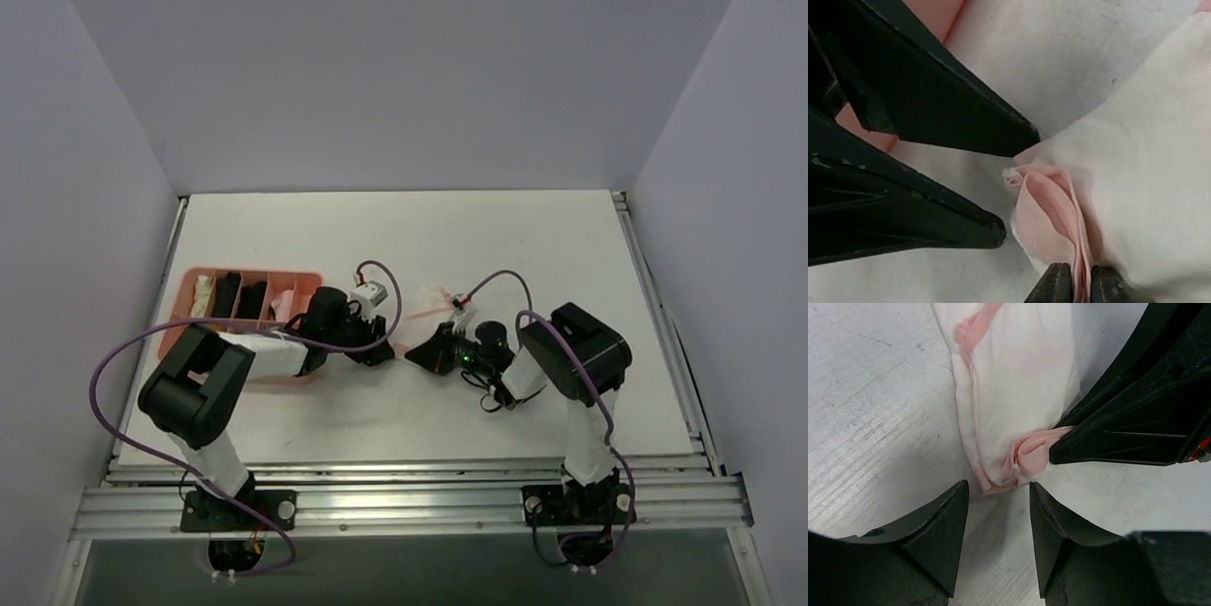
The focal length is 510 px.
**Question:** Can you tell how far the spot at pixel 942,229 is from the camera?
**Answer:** Approximately 16.6 cm.

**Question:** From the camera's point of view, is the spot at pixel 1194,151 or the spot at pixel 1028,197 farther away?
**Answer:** I'd go with the spot at pixel 1028,197.

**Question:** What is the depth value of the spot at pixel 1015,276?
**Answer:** It's roughly 18.9 cm from the lens.

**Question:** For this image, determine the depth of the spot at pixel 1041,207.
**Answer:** 16.2 cm from the camera.

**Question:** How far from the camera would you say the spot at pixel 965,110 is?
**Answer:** 18.4 cm or so.

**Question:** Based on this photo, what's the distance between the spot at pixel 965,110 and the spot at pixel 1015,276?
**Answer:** 6.2 cm

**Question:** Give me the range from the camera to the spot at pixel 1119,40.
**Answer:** 18.2 cm.

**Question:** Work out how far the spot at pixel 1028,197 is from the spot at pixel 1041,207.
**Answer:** Roughly 0.7 cm.

